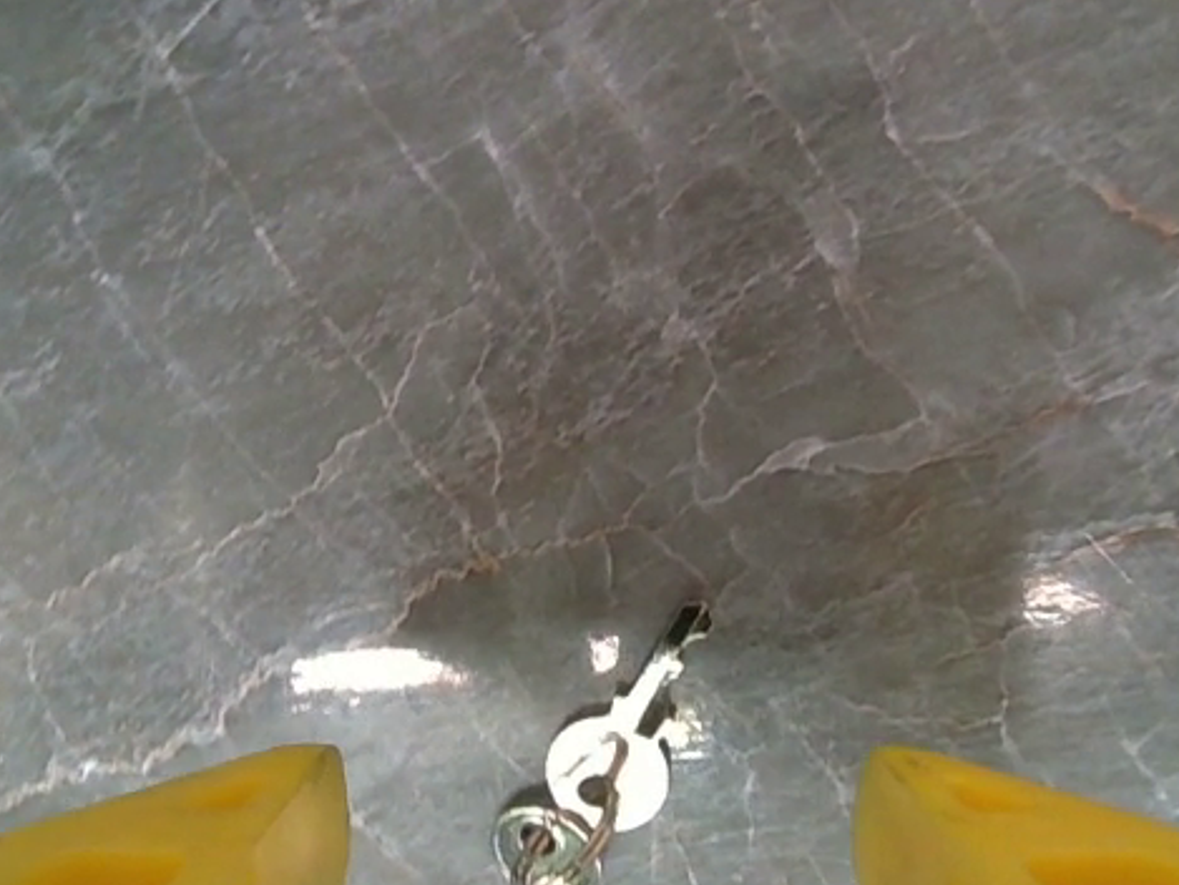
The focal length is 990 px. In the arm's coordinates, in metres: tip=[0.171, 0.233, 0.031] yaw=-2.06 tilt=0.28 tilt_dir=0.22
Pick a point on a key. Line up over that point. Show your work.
Key: at (614, 770)
Going straight down, the gripper lands at: (632, 693)
Offset right in the image ≈ -0.002 m
Offset up in the image ≈ -0.010 m
Image right, in the arm's axes = (cos(yaw), sin(yaw)) = (cos(-2.06), sin(-2.06)) = (-0.470, -0.883)
Image up, in the arm's axes = (-sin(yaw), cos(yaw)) = (0.883, -0.470)
Move = offset right × image right + offset up × image up = -0.002 × (-0.470, -0.883) + (-0.010) × (0.883, -0.470) = (-0.008, 0.006) m
New position = tip + move = (0.171, 0.233) + (-0.008, 0.006) = (0.163, 0.239) m
Length of the move = √((-0.008)² + 0.006²) = 0.010 m
Lined up to begin with (within 0.02 m)? 0.010 < 0.02, so yes
